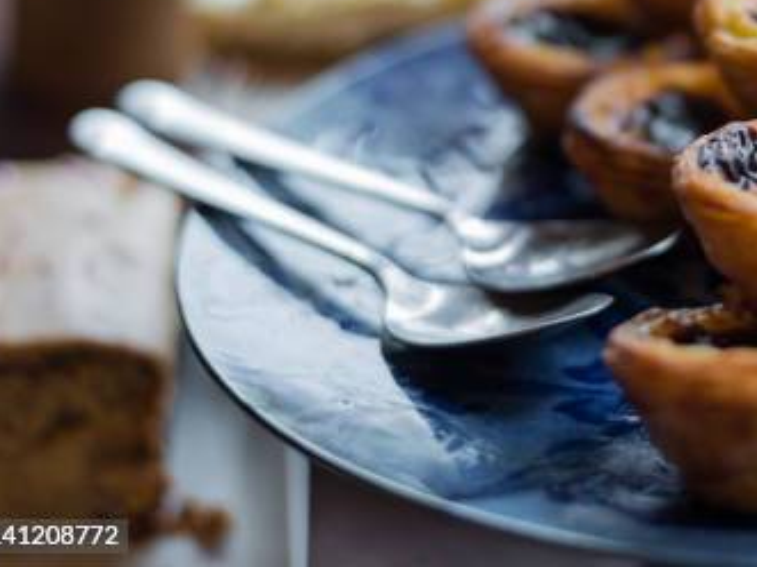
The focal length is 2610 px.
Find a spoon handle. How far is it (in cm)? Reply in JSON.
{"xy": [264, 145], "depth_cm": 74.0}
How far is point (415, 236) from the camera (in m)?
0.71
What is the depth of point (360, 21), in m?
1.07
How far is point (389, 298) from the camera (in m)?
0.66
